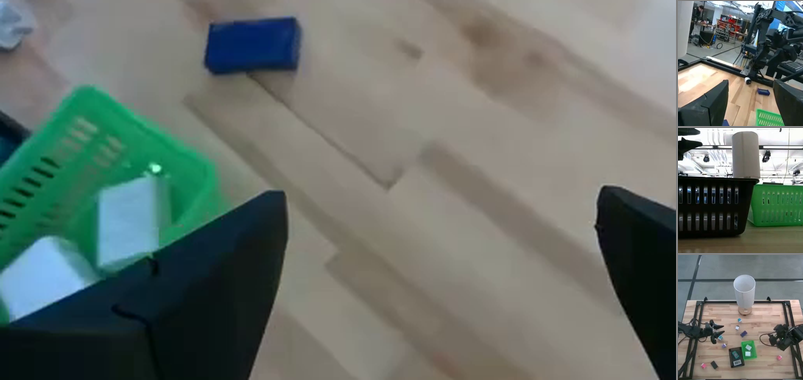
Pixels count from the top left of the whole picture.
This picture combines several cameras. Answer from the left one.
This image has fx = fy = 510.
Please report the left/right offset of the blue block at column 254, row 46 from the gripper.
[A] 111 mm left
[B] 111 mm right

A

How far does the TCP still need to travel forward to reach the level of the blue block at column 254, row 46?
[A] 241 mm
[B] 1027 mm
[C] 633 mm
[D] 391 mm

A

